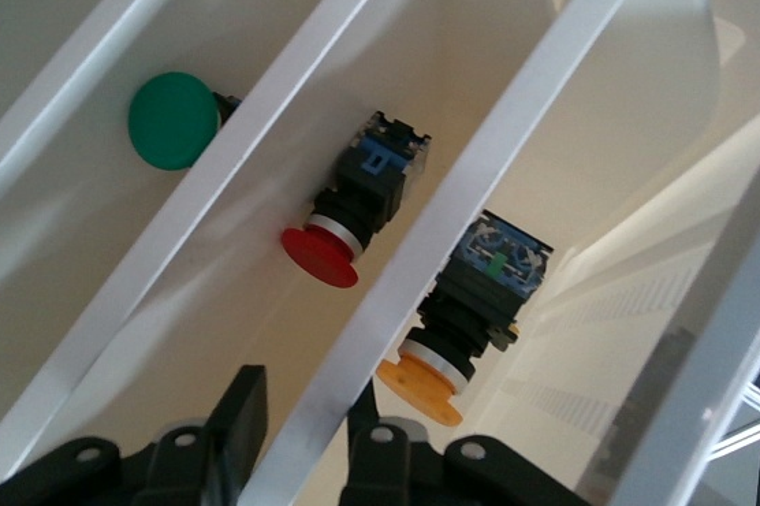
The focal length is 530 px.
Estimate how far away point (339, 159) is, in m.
0.234
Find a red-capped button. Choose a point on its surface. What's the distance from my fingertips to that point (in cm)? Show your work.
Where the fingertips would meet: at (303, 395), depth: about 16.4 cm
Red-capped button: at (320, 255), depth: about 23.3 cm
Ahead = object depth - fingertip depth = 23.3 - 16.4 = 6.9 cm
Right of the fingertips: about 0.3 cm
Down from the fingertips: about -3.6 cm
Total distance = sqrt(ahead^2 + right^2 + down^2) = sqrt(6.9^2 + 0.3^2 + (-3.6)^2) = 7.8 cm
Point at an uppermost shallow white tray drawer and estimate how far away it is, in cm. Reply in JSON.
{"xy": [483, 133], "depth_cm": 15.7}
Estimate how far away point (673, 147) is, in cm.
22.8
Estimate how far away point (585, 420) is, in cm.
17.4
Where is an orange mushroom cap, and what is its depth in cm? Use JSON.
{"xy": [429, 383], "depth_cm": 20.0}
